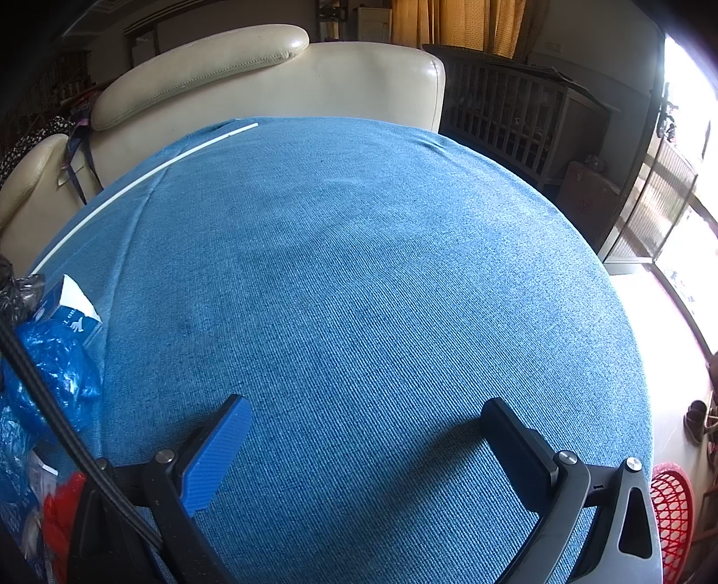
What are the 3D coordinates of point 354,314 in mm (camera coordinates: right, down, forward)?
(-5, -1, 145)

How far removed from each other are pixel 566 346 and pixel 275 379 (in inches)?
6.40

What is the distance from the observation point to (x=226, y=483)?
91mm

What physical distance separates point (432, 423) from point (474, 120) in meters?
2.216

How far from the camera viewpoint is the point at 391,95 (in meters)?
0.486

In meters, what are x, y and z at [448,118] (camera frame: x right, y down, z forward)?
(0.705, -1.635, 1.776)

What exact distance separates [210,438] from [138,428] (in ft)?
0.235

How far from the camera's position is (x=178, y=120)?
0.377 m

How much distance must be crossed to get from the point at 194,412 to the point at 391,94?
0.689 meters

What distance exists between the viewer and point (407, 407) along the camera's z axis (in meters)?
0.115

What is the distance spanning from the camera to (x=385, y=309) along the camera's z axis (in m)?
0.147

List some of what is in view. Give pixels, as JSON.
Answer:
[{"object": "blue plastic bag", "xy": [49, 359]}, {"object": "red mesh basket", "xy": [671, 507]}]

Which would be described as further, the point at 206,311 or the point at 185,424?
the point at 206,311

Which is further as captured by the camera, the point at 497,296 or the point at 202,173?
the point at 202,173

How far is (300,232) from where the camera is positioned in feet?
0.621

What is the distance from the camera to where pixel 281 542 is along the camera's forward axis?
0.078m

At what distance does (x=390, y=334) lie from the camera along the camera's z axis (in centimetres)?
13.8

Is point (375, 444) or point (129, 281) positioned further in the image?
point (129, 281)
